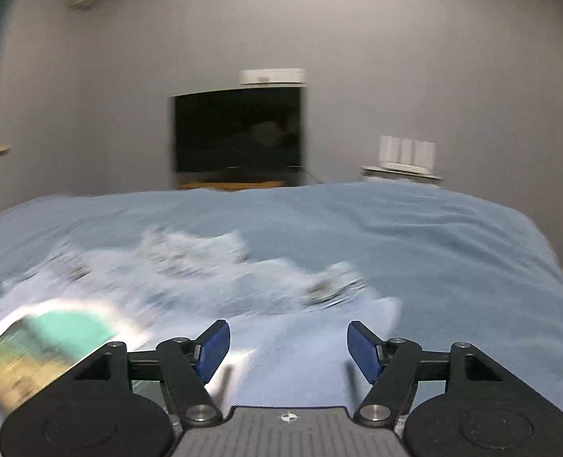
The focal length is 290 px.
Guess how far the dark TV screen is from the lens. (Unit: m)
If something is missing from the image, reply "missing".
1.73
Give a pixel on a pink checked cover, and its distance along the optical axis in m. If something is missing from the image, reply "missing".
missing
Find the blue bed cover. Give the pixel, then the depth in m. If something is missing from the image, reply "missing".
x=446, y=249, 0.44 metres
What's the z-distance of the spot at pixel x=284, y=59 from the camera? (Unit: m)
1.65
